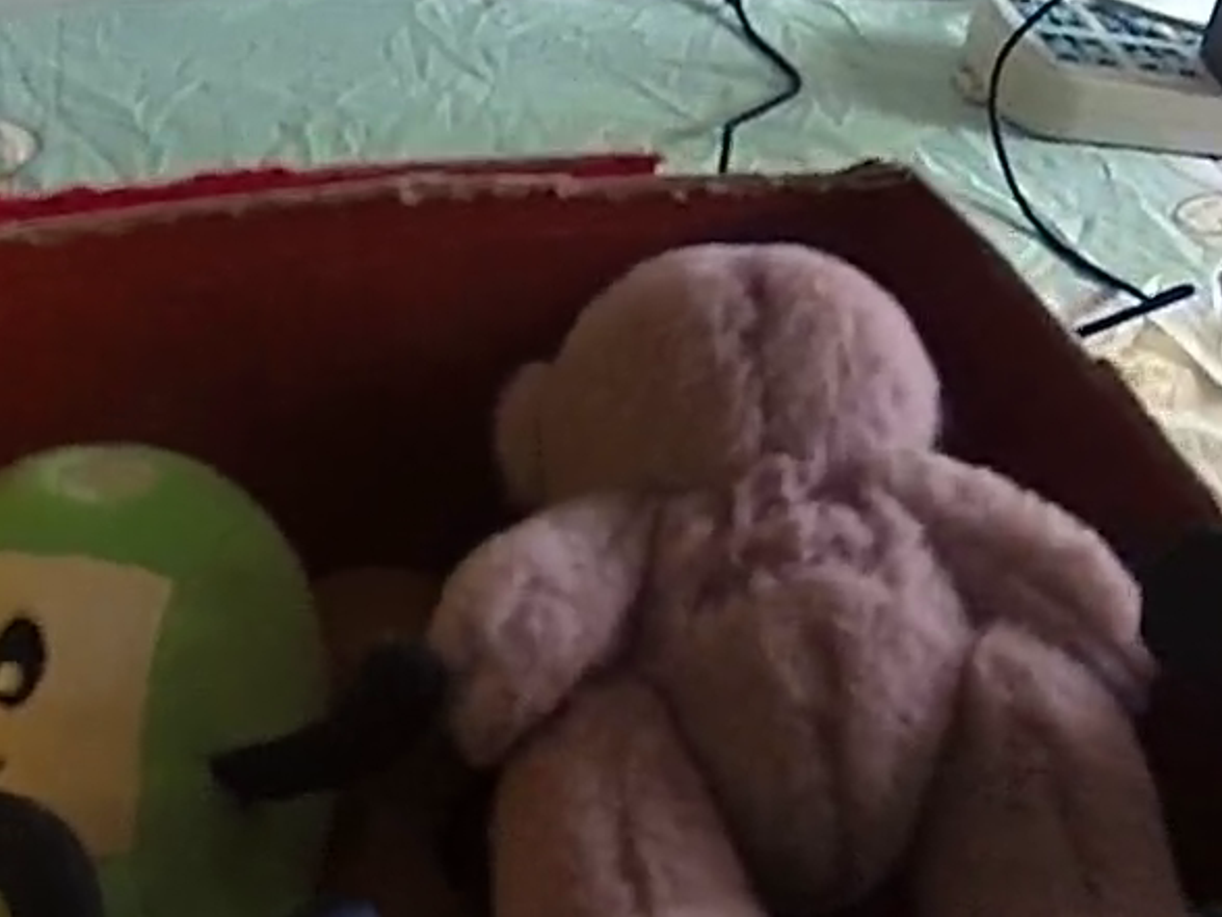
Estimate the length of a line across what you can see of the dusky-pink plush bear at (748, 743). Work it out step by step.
Real span ≈ 8.5 cm
Edges: (504, 777), (1142, 689)
Span in the image = √((1142 − 504)² + (777 − 689)²) = 644 px
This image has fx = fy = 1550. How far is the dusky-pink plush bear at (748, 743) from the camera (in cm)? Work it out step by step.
Distance = focal length × real span ÷ span in the image = 1550 × 8.5 ÷ 644 = 20.5 cm
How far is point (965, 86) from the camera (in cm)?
65.5
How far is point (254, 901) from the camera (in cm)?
19.2
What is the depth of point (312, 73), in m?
0.557
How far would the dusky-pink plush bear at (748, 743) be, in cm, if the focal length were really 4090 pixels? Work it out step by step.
Distance = focal length × real span ÷ span in the image = 4090 × 8.5 ÷ 644 = 54.0 cm
